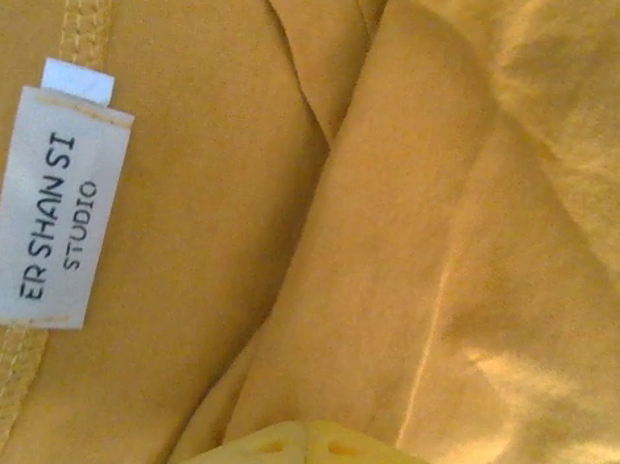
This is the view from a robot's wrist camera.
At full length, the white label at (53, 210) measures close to 43 millimeters.
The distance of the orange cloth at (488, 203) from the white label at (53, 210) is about 77 millimeters.
